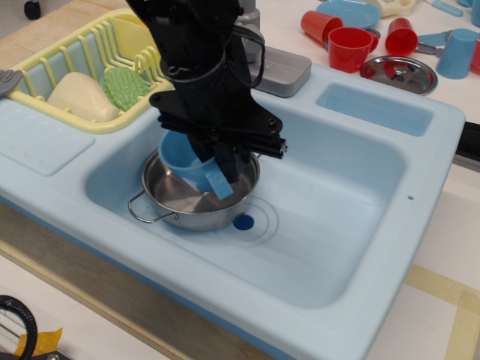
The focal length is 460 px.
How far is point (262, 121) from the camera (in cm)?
28.8
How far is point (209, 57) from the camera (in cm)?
26.2
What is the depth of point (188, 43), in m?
0.247
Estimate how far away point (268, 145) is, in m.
0.299
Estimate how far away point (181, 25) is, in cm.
23.9
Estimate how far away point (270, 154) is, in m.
0.305
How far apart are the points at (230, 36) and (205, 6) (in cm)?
4.6
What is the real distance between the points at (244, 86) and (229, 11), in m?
0.062
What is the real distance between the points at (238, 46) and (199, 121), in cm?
5.4
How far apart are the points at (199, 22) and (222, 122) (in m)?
0.070
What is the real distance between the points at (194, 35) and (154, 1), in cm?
3.1
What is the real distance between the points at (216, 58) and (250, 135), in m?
0.064
